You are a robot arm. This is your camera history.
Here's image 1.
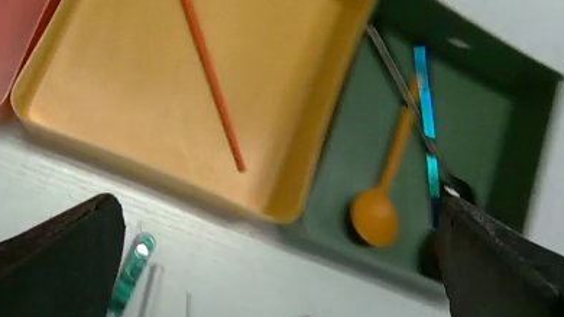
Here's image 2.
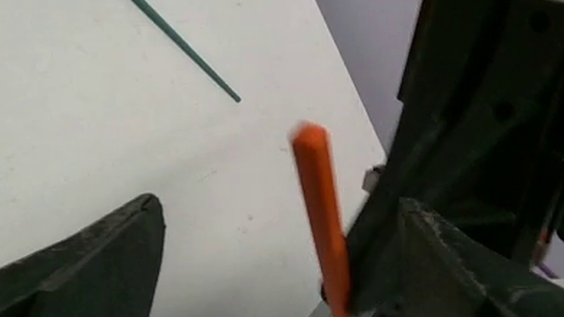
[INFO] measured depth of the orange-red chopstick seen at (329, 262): 15 cm.
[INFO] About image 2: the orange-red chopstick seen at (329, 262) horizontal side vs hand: Right.
